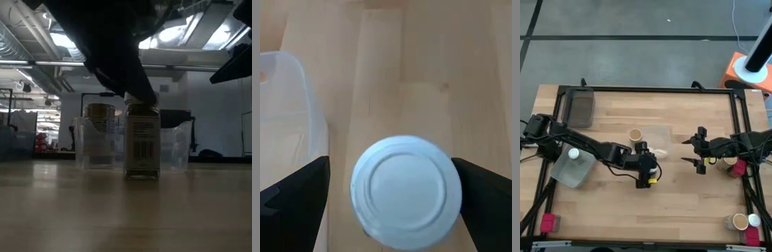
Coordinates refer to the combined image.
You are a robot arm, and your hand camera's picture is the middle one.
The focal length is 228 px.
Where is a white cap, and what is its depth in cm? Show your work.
Pixel: (407, 190)
Opposite edges: (350, 193), (461, 193)
Span in the image = 461 - 350 = 111 px
Real span ~ 4.4 cm
Depth = focal length * real span / span in the image = 228 * 4.4 / 111 = 9.0 cm
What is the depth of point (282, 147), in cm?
21.8
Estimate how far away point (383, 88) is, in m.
0.223
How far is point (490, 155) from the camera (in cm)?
18.7
